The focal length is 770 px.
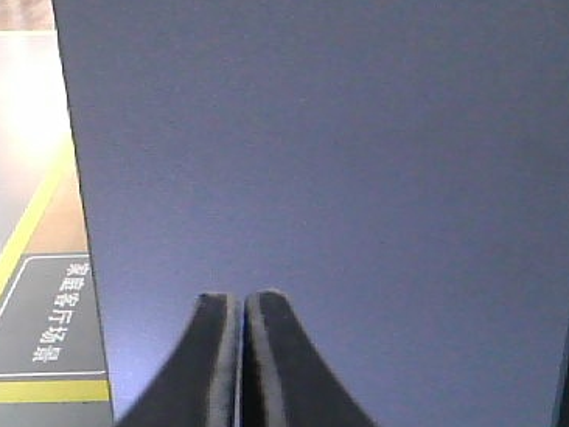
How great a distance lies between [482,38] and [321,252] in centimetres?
19.4

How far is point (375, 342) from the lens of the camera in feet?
2.055

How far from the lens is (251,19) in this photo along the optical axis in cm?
48.9

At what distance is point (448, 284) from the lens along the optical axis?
60.0 centimetres

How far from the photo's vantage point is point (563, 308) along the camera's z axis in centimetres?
61.3

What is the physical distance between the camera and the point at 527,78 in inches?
20.33

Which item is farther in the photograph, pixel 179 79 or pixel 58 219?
pixel 58 219

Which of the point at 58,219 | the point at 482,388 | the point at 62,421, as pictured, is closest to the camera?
the point at 482,388

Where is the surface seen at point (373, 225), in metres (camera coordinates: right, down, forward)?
(0.065, 0.009, 0.572)

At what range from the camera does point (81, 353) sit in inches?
63.65

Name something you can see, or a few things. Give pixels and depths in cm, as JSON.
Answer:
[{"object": "door", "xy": [370, 90], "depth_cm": 51.8}]

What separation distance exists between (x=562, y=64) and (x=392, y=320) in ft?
0.761

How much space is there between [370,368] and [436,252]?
12.0 cm

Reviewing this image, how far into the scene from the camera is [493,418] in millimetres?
670

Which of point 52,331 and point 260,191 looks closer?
point 260,191

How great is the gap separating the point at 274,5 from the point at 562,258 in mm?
289

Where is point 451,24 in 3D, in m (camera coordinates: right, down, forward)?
(0.108, -0.123, 0.496)

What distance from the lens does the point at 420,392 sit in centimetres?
65.3
